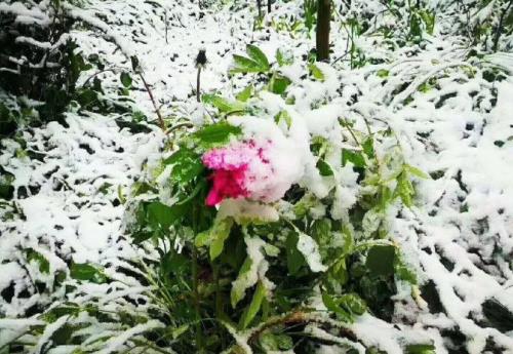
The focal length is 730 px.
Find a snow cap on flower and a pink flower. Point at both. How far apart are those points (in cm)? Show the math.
Snow cap on flower: at (253, 166), depth ≈ 95.9 cm
Pink flower: at (238, 171), depth ≈ 95.8 cm
Difference across the image ≈ 2.1 cm
Depth difference = 95.9 - 95.8 = 0.1 cm
Distance = sqrt(difference across the image^2 + depth difference^2) = sqrt(2.1^2 + 0.1^2) = 2.1 cm
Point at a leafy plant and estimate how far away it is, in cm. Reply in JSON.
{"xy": [263, 237], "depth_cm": 121.0}
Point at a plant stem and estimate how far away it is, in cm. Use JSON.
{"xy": [196, 287], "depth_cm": 116.3}
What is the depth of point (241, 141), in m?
0.990
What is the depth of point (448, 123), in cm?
159.0
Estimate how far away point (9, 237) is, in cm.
146.0
